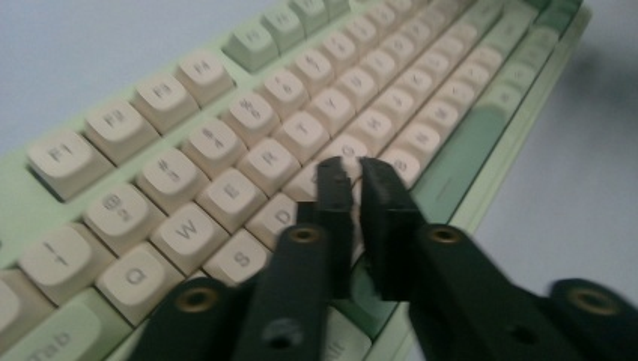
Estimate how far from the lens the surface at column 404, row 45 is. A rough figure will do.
About 6 in.
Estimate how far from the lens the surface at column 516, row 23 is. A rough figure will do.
About 8 in.
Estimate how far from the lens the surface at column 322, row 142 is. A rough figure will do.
About 5 in.
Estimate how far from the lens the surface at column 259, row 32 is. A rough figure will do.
About 6 in.
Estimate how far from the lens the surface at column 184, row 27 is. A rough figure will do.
About 8 in.
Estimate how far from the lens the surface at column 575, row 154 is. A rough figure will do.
About 7 in.
